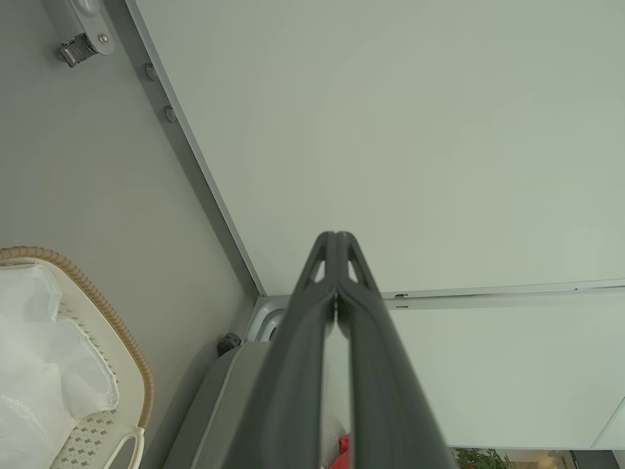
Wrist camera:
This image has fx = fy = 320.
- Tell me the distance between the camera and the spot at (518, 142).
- 56.8 cm
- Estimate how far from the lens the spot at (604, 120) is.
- 51.2 cm
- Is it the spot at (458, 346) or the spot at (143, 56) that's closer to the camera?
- The spot at (143, 56)
